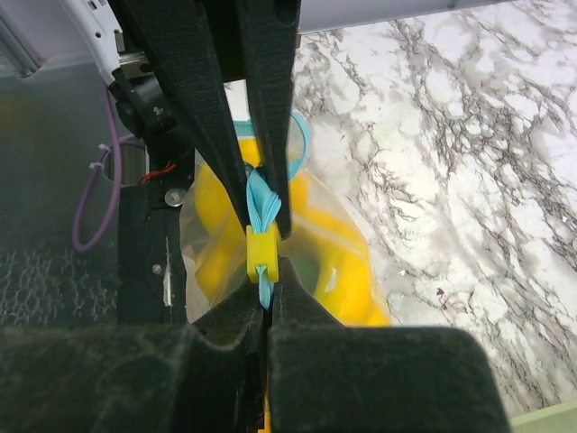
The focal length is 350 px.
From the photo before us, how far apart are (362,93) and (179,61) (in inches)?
20.06

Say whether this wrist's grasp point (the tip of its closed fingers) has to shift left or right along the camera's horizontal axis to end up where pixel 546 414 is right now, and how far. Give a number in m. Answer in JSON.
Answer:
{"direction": "right", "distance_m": 0.200}

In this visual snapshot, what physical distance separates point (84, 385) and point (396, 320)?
1.285ft

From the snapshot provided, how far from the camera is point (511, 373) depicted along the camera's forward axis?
13.96 inches

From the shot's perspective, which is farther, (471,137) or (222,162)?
(471,137)

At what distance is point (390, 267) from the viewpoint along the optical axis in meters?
0.417

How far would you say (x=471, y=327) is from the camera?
1.242 feet

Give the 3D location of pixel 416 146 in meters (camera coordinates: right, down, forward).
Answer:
(0.180, -0.104, 0.507)

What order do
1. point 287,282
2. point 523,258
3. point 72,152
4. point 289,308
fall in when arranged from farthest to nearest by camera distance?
point 72,152
point 523,258
point 287,282
point 289,308

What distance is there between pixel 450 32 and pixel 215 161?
686mm

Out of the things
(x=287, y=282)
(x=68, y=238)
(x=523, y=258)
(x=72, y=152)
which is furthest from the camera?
(x=72, y=152)

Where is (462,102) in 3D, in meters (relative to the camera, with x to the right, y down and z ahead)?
(0.268, -0.182, 0.547)

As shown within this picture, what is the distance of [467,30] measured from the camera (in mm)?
639

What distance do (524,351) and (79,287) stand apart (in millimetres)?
503

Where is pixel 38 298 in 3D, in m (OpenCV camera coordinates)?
(-0.301, 0.094, 0.415)

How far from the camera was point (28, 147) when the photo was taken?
53.6 centimetres

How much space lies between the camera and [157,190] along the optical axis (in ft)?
1.577

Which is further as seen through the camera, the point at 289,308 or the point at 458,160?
the point at 458,160

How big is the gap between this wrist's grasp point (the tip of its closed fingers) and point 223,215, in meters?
0.081

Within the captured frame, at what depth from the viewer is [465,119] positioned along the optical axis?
52.9cm

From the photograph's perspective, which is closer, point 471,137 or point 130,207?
point 130,207

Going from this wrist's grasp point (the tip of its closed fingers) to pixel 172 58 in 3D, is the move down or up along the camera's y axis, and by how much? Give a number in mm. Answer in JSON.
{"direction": "up", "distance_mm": 67}

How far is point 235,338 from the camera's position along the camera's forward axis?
6.8cm

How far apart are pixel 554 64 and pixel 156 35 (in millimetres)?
710

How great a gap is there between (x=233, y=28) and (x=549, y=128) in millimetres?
557

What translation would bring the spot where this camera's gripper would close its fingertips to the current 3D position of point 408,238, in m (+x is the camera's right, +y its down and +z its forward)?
(0.151, 0.005, 0.286)

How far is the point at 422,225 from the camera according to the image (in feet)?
1.452
